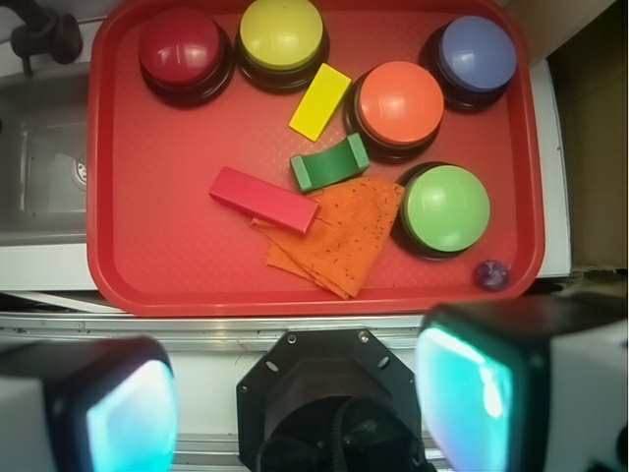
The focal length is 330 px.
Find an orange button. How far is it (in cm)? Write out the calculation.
Location: (398, 103)
Opposite edges: (360, 85), (438, 125)
Apparent size = sqrt((438 - 360)^2 + (125 - 85)^2) = 88 px
Actual size ≈ 7.1 cm
Depth = focal length * actual size / apparent size = 330 * 7.1 / 88 = 26.6 cm
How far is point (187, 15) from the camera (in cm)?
25.8
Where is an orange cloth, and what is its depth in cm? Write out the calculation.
Location: (339, 241)
Opposite edges: (299, 275), (341, 183)
Apparent size = sqrt((341 - 299)^2 + (275 - 183)^2) = 101 px
Actual size ≈ 8.6 cm
Depth = focal length * actual size / apparent size = 330 * 8.6 / 101 = 28.1 cm
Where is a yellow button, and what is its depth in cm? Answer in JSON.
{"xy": [282, 33], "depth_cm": 25.6}
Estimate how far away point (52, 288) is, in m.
0.29
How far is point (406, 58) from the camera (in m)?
0.29
